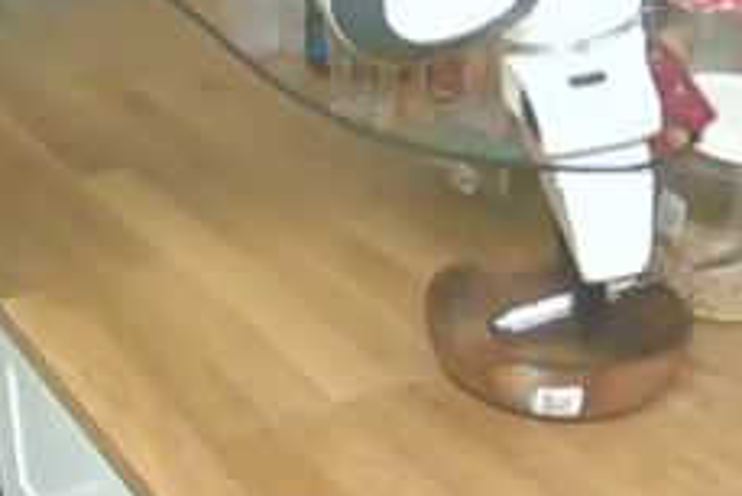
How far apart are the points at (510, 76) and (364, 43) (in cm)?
9.6
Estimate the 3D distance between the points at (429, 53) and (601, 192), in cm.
11.8
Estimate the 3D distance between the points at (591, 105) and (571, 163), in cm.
3.2
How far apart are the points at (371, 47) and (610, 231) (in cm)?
16.3
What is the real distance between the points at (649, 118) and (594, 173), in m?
0.04
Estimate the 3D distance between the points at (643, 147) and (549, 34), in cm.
7.8
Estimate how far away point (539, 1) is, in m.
0.65
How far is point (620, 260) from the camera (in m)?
0.68
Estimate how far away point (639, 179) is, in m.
0.66
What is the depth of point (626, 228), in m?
0.67
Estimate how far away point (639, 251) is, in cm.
67.9
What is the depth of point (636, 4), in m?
0.67
